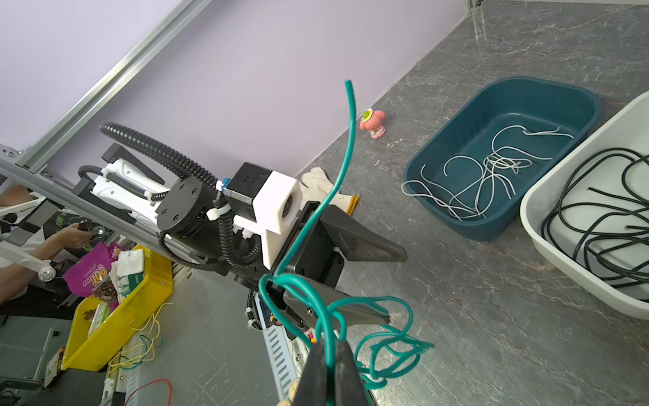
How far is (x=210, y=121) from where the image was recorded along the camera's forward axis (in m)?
0.630

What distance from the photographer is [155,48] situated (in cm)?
51.0

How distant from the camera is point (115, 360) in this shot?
2.342 feet

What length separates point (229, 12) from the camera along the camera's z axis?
0.543 metres

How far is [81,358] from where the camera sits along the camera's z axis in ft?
2.241

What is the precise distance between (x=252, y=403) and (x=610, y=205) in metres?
0.570

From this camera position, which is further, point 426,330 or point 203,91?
point 203,91

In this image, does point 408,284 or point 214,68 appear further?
point 214,68

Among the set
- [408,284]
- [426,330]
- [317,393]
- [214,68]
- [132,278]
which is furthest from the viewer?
[132,278]

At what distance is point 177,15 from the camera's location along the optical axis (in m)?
0.503

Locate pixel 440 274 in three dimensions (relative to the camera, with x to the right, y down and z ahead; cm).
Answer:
(17.0, 9.8, 40.1)

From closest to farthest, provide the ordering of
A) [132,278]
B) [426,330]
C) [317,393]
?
[317,393], [426,330], [132,278]

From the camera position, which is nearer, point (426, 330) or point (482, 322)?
point (482, 322)

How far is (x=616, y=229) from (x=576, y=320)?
11.4 cm

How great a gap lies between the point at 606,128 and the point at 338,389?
43.3cm

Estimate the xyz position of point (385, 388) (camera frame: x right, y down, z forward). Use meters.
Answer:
(0.081, 0.229, 0.365)

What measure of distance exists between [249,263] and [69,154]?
21.38 inches

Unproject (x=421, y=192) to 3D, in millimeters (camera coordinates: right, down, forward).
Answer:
(168, -17, 471)

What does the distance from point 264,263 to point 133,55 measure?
49.5 cm

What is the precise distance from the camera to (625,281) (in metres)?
0.292

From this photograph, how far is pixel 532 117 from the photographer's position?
1.448ft

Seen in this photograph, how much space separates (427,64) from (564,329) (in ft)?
1.919

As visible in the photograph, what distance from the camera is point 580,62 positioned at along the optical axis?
45.4 cm
